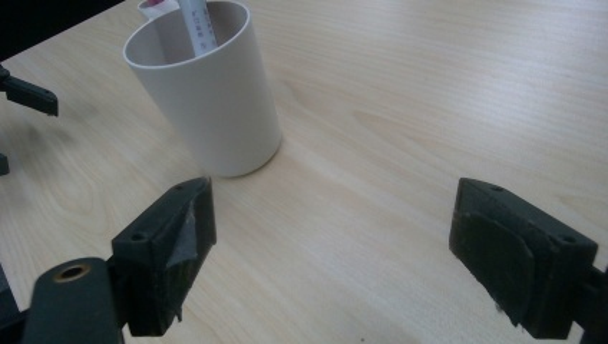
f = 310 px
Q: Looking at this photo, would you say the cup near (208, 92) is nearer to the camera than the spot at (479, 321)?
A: No.
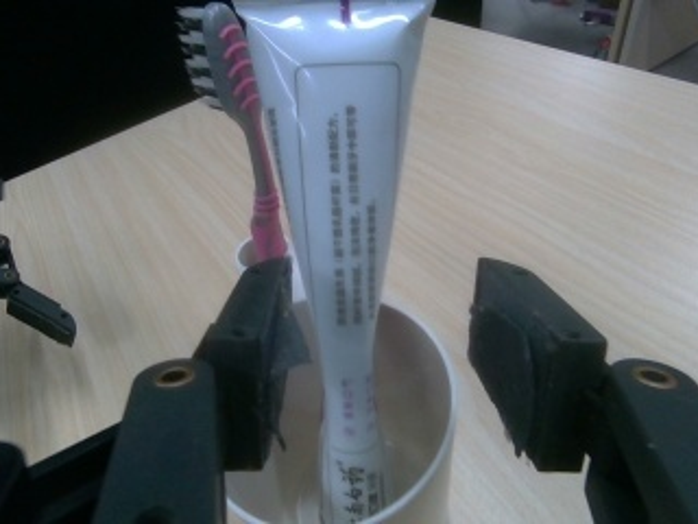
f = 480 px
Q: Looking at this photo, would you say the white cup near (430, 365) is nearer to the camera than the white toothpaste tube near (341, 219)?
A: No.
